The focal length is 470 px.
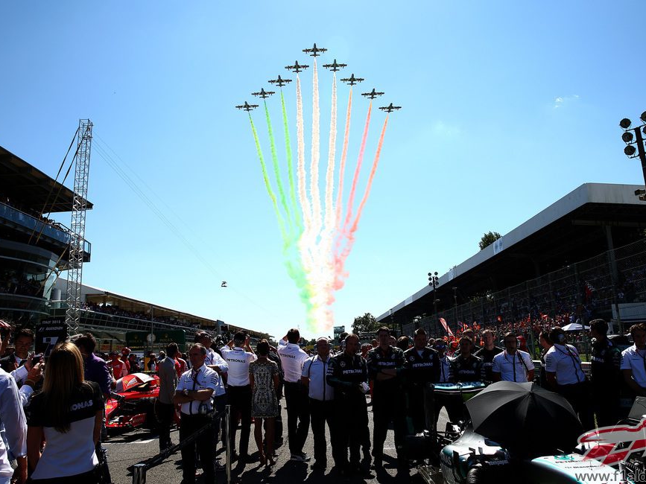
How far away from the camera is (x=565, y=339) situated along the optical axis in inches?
298

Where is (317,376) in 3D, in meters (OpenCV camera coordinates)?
(-0.08, 2.18, 7.57)

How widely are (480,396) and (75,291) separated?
148ft

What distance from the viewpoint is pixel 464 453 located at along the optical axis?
14.7ft

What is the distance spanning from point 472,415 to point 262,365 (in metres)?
4.18

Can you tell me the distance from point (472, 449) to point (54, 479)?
136 inches

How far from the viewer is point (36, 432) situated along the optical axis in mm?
3513

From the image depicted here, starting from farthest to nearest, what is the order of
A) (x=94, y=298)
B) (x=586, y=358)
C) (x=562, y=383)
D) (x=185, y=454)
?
(x=94, y=298) > (x=586, y=358) > (x=562, y=383) > (x=185, y=454)

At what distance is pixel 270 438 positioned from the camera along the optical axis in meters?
7.51

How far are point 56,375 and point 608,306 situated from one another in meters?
17.2

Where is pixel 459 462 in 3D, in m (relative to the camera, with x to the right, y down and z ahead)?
(1.30, 2.10, 4.45)

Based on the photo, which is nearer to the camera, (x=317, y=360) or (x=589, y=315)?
(x=317, y=360)

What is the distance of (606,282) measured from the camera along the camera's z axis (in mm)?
15536

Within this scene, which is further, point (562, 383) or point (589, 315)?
point (589, 315)

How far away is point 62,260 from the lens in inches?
2003

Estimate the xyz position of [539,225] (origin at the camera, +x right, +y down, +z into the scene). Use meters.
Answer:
(12.51, -0.92, 26.89)

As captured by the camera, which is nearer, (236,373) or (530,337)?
(236,373)

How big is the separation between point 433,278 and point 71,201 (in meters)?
38.7

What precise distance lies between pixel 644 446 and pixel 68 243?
175ft

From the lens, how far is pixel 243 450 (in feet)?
26.1

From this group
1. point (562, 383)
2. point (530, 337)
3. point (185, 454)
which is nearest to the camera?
point (185, 454)

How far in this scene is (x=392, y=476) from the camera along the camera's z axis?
662cm

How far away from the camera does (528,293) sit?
829 inches
